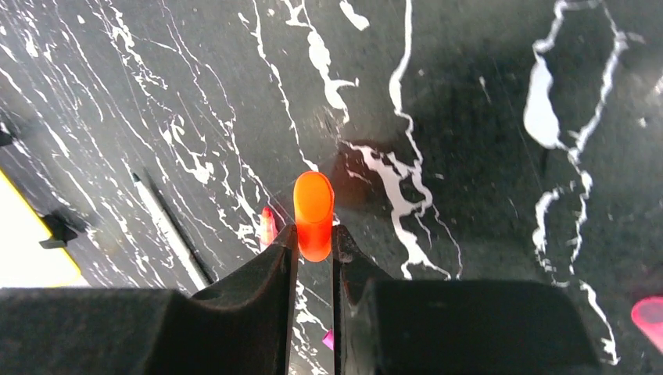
what's the real distance the point at x=73, y=231 to the point at x=532, y=207
[mm]
Answer: My estimate is 550 mm.
checking depth order, the point at x=553, y=187 or the point at x=256, y=279 nearer the camera?
Answer: The point at x=256, y=279, I think.
Which is nearer in depth, the point at x=343, y=71 or the point at x=73, y=231?
Answer: The point at x=343, y=71 is nearer the lens.
Tell me how far into the scene the point at x=532, y=207 sits, measured from the camera. [mm]
Answer: It's about 115 mm away.
Estimate the real-world distance between the point at x=381, y=129 and the point at x=256, y=279. [mm]
Answer: Looks like 73 mm.
If you measured straight from the point at x=553, y=187 to the point at x=227, y=265 with a ruler, what would you get? [mm]
Answer: Estimated: 231 mm.
Quick one: depth of the point at x=227, y=265? [mm]
Answer: Depth: 269 mm.
